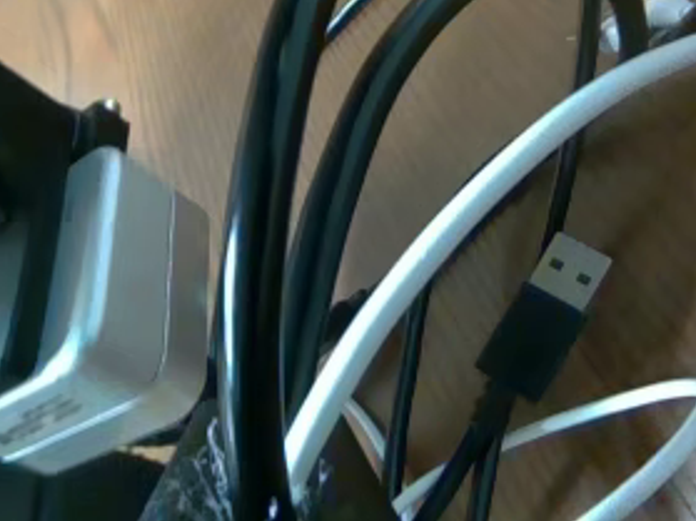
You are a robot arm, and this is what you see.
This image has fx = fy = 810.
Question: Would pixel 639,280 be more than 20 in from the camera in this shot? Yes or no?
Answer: No

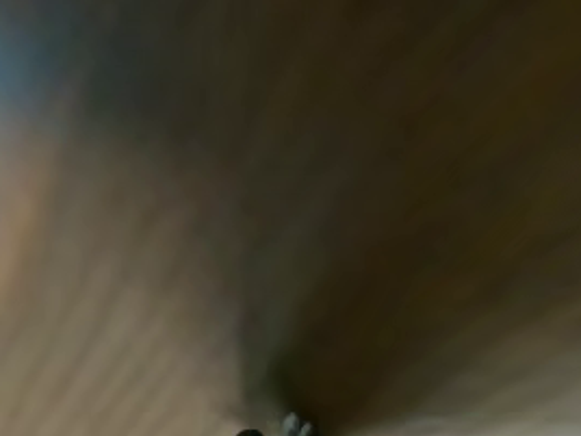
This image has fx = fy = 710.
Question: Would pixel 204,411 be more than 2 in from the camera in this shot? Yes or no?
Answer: Yes

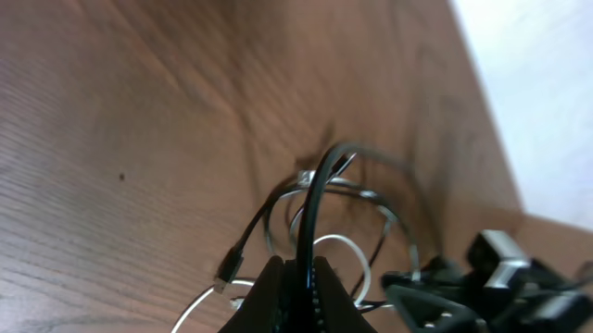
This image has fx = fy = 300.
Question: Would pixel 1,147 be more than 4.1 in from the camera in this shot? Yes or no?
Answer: Yes

